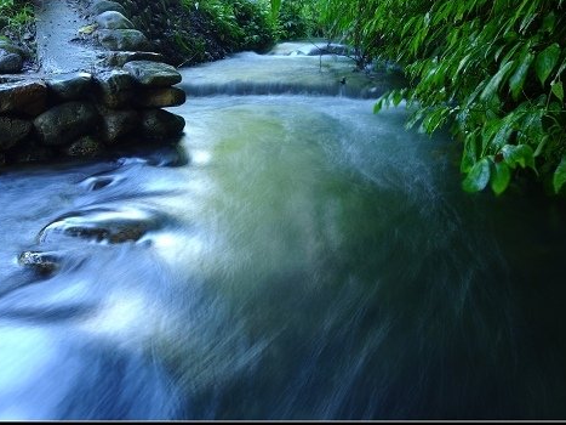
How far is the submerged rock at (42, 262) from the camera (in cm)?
242.1
